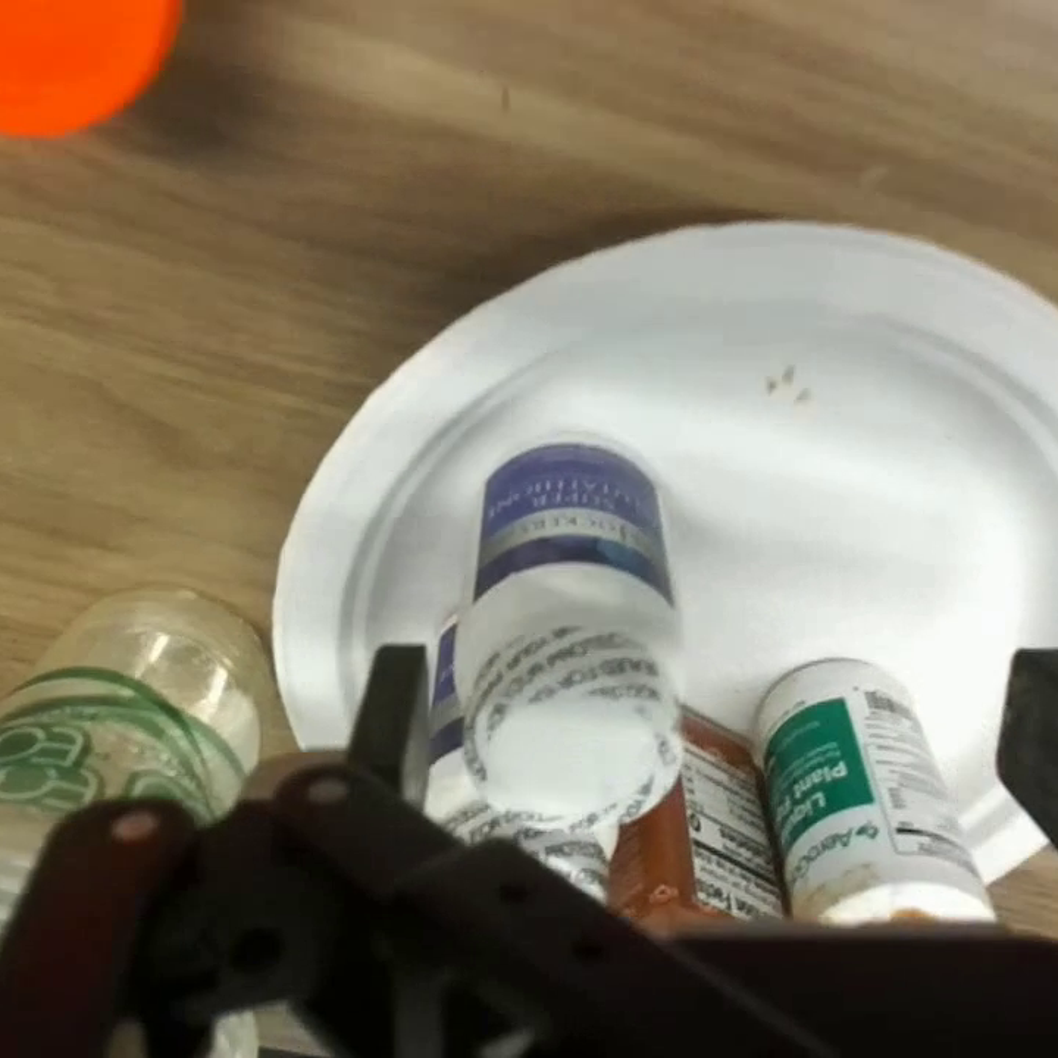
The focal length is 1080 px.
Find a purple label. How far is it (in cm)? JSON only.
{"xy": [573, 509], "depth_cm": 21.9}
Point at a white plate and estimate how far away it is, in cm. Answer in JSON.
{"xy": [894, 431], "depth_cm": 24.8}
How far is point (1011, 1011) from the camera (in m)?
0.086
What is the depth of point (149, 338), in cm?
24.3
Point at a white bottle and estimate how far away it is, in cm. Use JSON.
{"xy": [867, 832], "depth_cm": 23.5}
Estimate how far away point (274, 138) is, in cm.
21.9
